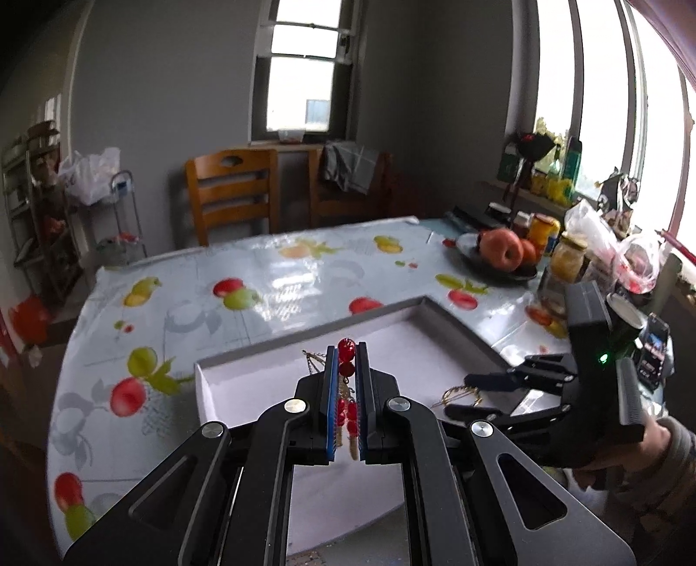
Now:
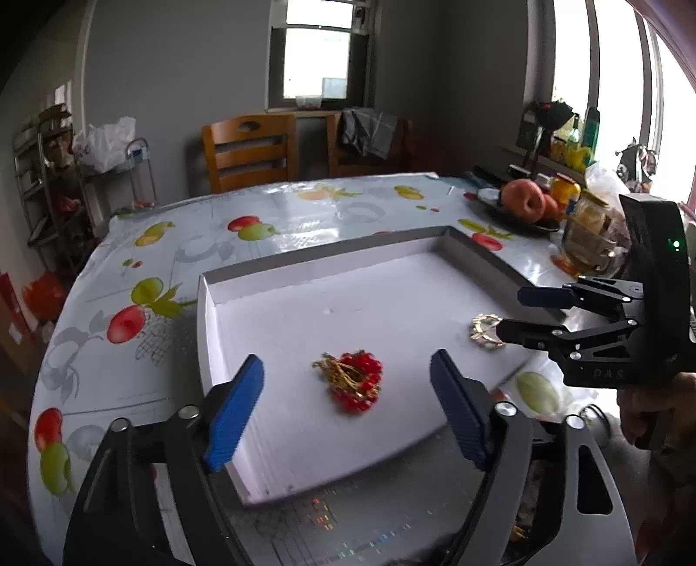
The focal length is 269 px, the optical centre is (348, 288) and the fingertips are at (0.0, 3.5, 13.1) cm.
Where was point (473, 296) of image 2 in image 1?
[445, 367]
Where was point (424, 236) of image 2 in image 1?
[401, 308]
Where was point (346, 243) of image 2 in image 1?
[326, 325]
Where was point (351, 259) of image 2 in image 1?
[331, 338]
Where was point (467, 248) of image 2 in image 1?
[441, 318]
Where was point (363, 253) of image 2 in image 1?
[343, 330]
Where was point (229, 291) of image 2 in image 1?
[221, 374]
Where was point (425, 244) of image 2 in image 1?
[401, 315]
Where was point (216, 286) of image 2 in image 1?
[209, 371]
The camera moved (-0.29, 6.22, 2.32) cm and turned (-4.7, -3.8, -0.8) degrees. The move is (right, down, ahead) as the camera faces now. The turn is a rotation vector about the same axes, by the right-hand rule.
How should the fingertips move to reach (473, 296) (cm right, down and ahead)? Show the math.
In image 1: (445, 367)
Lens distortion: too large to triangulate
Depth by eye ≈ 26.8 cm
Right of the camera ≈ 13.5 cm
Down from the camera ≈ 0.9 cm
From the fingertips = (right, down, depth) - fingertips = (13.5, 0.9, 26.8) - (0.0, 3.5, 13.1) = (13.5, -2.6, 13.7) cm
Would closing now pinch that exact spot? no
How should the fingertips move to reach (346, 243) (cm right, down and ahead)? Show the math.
In image 1: (326, 325)
Lens distortion: small
Without the rotation = (326, 325) rotated by (4.7, 3.8, 0.8) degrees = (344, 302)
Shift in y = 302 - 243 = 59 px
Pixels from centre = 302 - 288 = 14 px
Depth = (focal length · move down - pixels from centre · move ahead) / shift = (269 · 6.22 - 14 · 2.32) / 59 = (1673.18 - 32.48) / 59 = 1640.7 / 59 = 27.8 cm
Right of the camera = (x - centre x) · depth / focal length = (346 - 348) · 27.8 / 269 = -0.2 cm
Down from the camera = (y - centre y) · depth / focal length = (243 - 288) · 27.8 / 269 = -4.7 cm
From the fingertips = (right, down, depth) - fingertips = (-0.2, -4.7, 27.8) - (0.0, 3.5, 13.1) = (-0.2, -8.2, 14.7) cm
Would closing now pinch that exact spot? no
